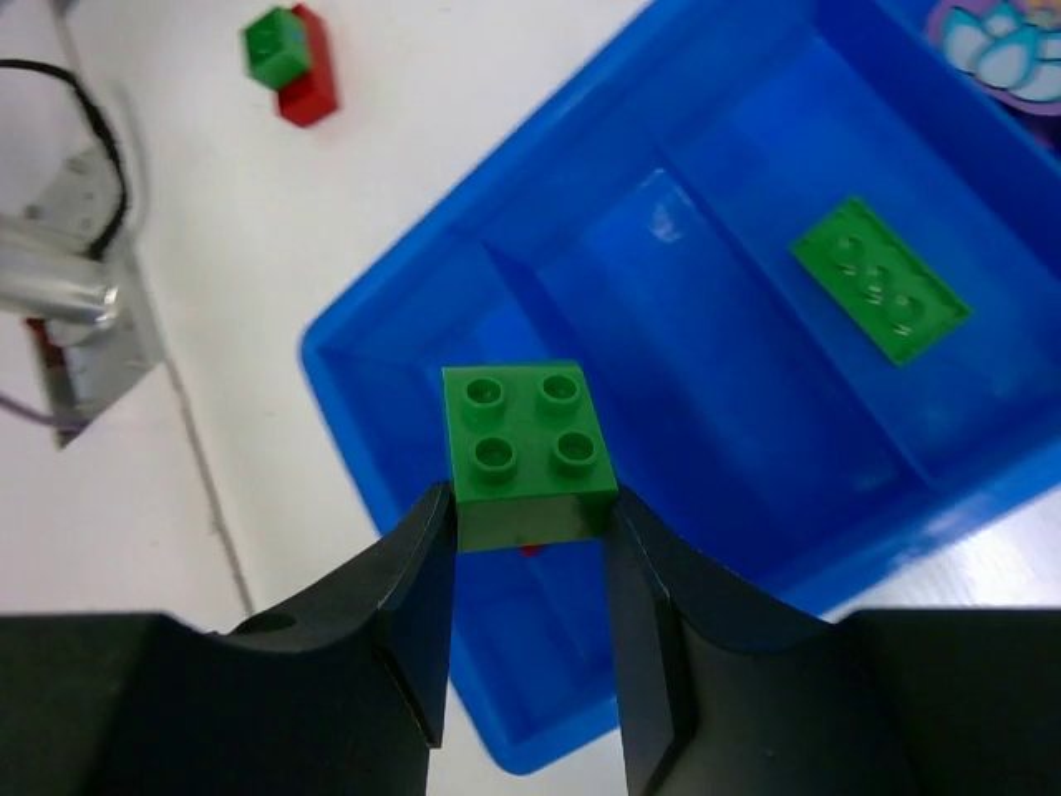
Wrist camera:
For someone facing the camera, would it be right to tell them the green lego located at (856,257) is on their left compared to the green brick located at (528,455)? Yes.
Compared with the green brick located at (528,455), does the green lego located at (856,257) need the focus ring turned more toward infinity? Yes.
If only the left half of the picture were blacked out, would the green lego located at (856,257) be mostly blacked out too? No.
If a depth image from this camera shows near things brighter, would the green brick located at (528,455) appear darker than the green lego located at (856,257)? No.
